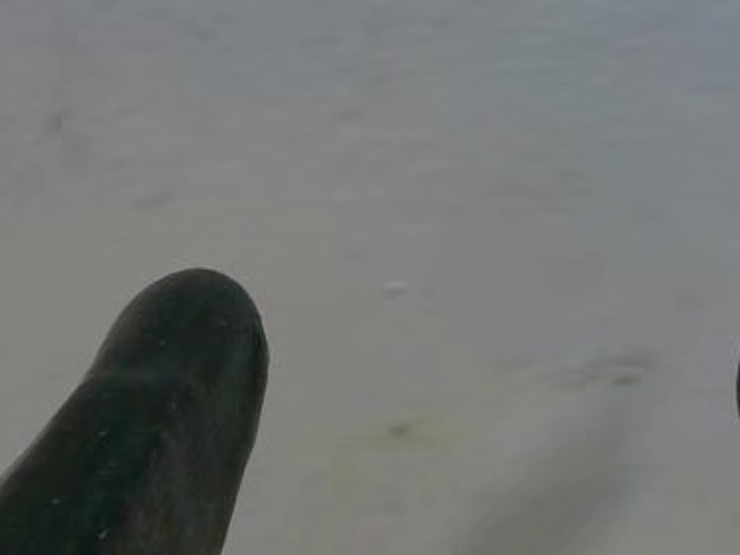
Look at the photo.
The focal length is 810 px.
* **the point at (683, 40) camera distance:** 20.3 centimetres
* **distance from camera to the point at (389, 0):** 20.2 centimetres
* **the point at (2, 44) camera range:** 21.3 centimetres
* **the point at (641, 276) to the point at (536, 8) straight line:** 8.8 centimetres
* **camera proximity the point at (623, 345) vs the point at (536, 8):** the point at (536, 8)
